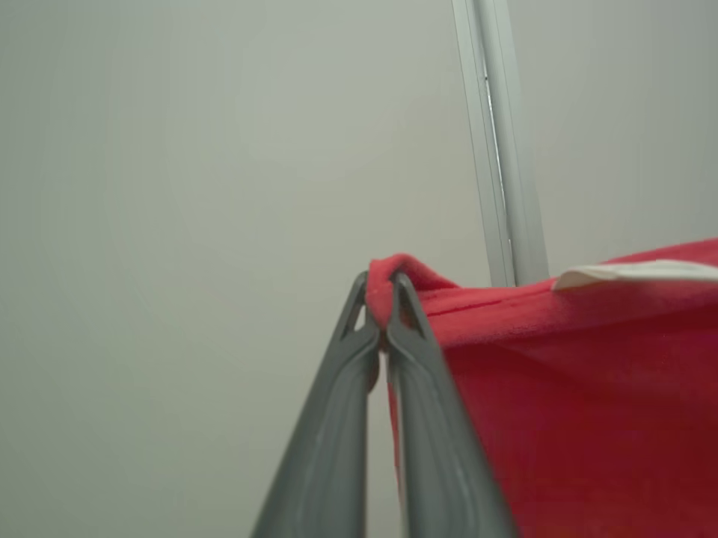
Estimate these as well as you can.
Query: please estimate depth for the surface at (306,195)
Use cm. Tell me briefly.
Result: 44.2 centimetres.
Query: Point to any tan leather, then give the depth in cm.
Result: The camera can't see the tan leather from here.
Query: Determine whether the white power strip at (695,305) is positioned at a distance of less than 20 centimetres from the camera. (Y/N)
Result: This photo doesn't show any white power strip.
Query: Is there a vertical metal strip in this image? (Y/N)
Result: Y
